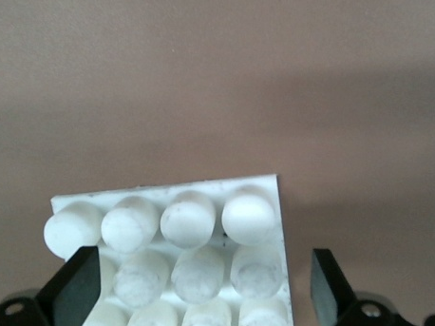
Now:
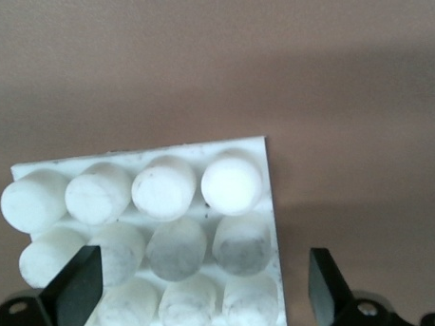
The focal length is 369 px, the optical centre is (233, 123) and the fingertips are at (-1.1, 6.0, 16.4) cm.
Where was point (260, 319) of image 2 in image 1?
out of view
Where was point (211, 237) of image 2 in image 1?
[229, 264]
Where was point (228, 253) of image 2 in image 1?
[244, 279]
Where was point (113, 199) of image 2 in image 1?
[144, 230]
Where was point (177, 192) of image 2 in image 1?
[200, 225]
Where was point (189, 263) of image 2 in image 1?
[210, 288]
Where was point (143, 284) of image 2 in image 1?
[167, 306]
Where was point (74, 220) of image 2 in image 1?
[109, 248]
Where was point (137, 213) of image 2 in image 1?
[163, 242]
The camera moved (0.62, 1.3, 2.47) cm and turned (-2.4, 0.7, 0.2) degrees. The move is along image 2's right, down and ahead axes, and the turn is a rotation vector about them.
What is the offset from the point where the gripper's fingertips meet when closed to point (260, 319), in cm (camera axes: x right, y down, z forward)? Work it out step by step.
Same point in image 1: out of view, so can't triangulate
Depth ≈ 17.3 cm
Right of the camera = (x − centre x) × depth ÷ focal length = (260 − 233) × 17.3 ÷ 369 = 1.3 cm
Down from the camera = (y − centre y) × depth ÷ focal length = (319 − 123) × 17.3 ÷ 369 = 9.2 cm
Offset = (right, down, depth) − fingertips = (1.3, 9.2, 17.3) − (-1.1, 6.0, 16.4) = (2.4, 3.2, 0.9) cm
Between the fingers? no
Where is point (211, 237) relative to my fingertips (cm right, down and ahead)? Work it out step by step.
Same point in image 1: (229, 264)
Lens distortion: small
With the camera's turn undone = (229, 264) rotated by (2.4, -0.7, -0.2) degrees = (225, 247)
Disparity in x = 225 − 211 = 14 px
Pixels from centre = 225 − 233 = -8 px
Depth = (focal length × move right − pixels from centre × move ahead) ÷ disparity = (369 × 0.62 − (-8) × 2.47) ÷ 14 = (228.78 − (-19.76)) ÷ 14 = 248.54 ÷ 14 = 17.8 cm
Right of the camera = (x − centre x) × depth ÷ focal length = (211 − 233) × 17.8 ÷ 369 = -1.1 cm
Down from the camera = (y − centre y) × depth ÷ focal length = (237 − 123) × 17.8 ÷ 369 = 5.5 cm
Offset = (right, down, depth) − fingertips = (-1.1, 5.5, 17.8) − (-1.1, 6.0, 16.4) = (0.0, -0.5, 1.4) cm
Between the fingers? maybe
